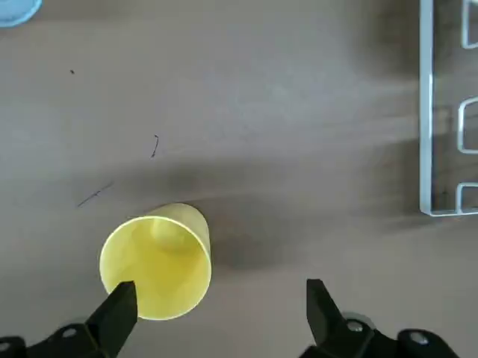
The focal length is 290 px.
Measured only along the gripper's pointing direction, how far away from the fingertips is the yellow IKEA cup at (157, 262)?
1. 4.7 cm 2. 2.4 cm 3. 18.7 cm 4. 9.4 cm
4

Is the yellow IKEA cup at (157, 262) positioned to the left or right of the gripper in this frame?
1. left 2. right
1

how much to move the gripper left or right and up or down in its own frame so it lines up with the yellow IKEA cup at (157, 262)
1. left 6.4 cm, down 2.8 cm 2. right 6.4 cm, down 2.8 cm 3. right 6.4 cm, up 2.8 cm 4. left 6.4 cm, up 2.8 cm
1

